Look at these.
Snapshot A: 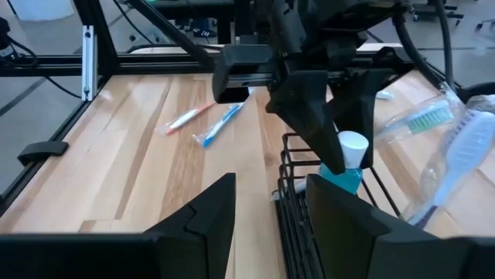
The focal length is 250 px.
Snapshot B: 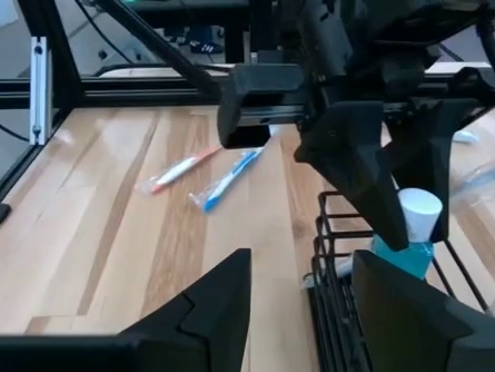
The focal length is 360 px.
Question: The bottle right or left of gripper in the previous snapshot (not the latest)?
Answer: right

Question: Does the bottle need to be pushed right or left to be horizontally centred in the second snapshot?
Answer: left

